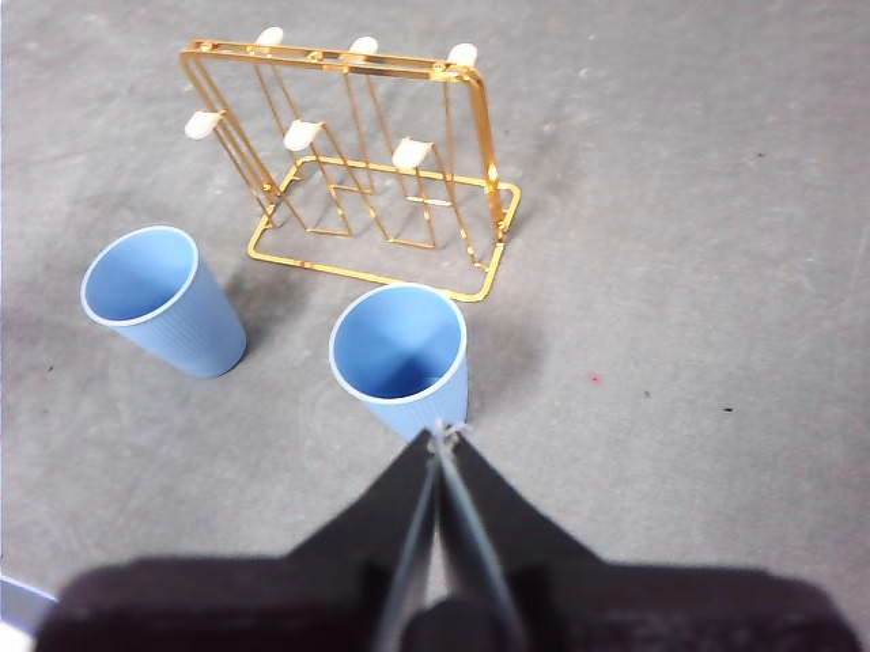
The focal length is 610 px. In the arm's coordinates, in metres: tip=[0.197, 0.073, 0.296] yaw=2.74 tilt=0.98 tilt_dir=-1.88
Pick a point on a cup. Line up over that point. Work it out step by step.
Cup: pixel (150, 285)
Spot straight below the gripper: (504, 637)
Offset right in the picture ≈ -0.256 m
Offset up in the picture ≈ 0.236 m
Picture right, in the arm's axes = (cos(yaw), sin(yaw)) = (cos(2.74), sin(2.74)) = (-0.920, 0.391)
Picture up, in the arm's axes = (-sin(yaw), cos(yaw)) = (-0.391, -0.920)
Move = offset right × picture right + offset up × picture up = -0.256 × (-0.920, 0.391) + 0.236 × (-0.391, -0.920) = (0.143, -0.317) m
Goal = tip + move = (0.197, 0.073) + (0.143, -0.317) = (0.340, -0.244) m
Distance to move = √(0.143² + (-0.317)²) = 0.348 m
Lined up already (within 0.02 m)? 0.348 ≥ 0.02, so no
